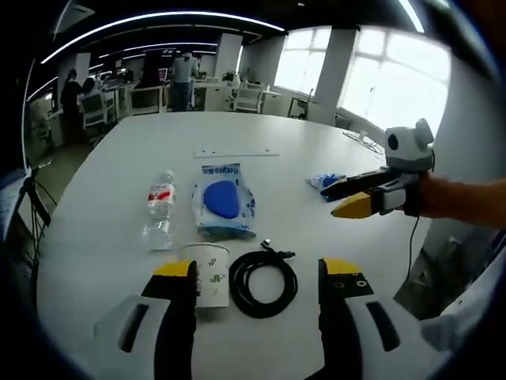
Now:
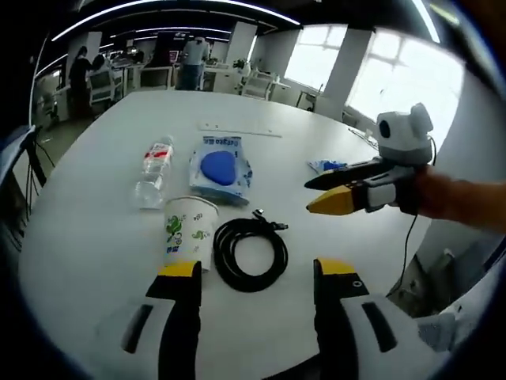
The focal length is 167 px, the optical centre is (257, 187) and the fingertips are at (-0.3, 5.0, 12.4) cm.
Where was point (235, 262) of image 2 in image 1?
[249, 293]
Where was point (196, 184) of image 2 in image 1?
[202, 222]
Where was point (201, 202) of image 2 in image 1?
[212, 247]
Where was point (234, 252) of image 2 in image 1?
[248, 283]
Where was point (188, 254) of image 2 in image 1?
[210, 298]
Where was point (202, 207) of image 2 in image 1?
[214, 251]
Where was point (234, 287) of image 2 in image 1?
[249, 315]
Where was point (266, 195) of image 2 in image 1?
[271, 223]
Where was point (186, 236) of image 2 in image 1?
[204, 281]
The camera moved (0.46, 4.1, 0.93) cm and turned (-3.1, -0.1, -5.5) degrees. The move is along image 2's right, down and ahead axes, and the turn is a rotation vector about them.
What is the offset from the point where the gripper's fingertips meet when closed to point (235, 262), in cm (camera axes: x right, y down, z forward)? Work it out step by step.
Match in image 1: (249, 293)
Lens distortion: too large to triangulate
Depth: about 19.9 cm
Right of the camera: about -2.9 cm
Down from the camera: about 9.7 cm
From the fingertips = (right, down, depth) - fingertips = (-2.9, 9.7, 19.9) - (-0.3, 5.0, 12.4) = (-2.6, 4.7, 7.5) cm
Would closing now pinch that exact spot? no
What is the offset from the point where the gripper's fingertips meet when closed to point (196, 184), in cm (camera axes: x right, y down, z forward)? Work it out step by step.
Match in image 1: (202, 222)
Lens distortion: too large to triangulate
Depth: about 27.3 cm
Right of the camera: about -10.5 cm
Down from the camera: about -0.7 cm
From the fingertips = (right, down, depth) - fingertips = (-10.5, -0.7, 27.3) - (-0.3, 5.0, 12.4) = (-10.2, -5.7, 14.9) cm
Would closing now pinch that exact spot? no
